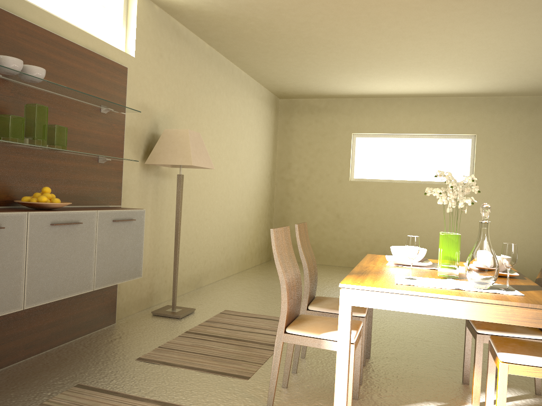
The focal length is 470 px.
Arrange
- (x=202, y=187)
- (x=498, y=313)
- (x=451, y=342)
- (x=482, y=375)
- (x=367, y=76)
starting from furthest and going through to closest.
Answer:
(x=367, y=76), (x=202, y=187), (x=451, y=342), (x=482, y=375), (x=498, y=313)

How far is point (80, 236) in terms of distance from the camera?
3136 mm

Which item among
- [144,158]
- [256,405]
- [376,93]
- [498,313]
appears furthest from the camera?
[376,93]

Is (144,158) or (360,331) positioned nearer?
(360,331)

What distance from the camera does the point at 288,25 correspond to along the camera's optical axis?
194 inches

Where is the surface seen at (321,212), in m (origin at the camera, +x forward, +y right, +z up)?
(8.45, 0.90, -0.17)

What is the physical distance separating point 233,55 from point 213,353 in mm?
3995

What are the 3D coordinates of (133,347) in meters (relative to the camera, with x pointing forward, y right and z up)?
(3.56, -1.05, -1.09)

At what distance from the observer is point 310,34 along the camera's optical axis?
5.16 meters

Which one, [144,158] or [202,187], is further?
[202,187]

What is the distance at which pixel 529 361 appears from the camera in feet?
7.47

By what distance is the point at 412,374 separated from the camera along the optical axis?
3293 mm

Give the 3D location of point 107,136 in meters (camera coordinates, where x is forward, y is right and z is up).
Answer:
(3.89, -1.36, 0.55)

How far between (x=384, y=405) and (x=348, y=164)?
5.89m

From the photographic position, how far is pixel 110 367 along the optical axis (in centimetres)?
313

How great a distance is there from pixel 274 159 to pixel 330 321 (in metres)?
6.03

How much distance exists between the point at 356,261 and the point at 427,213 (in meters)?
1.47

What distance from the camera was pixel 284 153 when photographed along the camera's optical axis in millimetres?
8650

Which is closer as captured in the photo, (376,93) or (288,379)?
(288,379)

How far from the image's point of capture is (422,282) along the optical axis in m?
2.45

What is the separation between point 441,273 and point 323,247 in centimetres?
579

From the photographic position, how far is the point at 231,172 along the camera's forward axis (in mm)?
6610

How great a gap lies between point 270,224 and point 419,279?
6077 mm
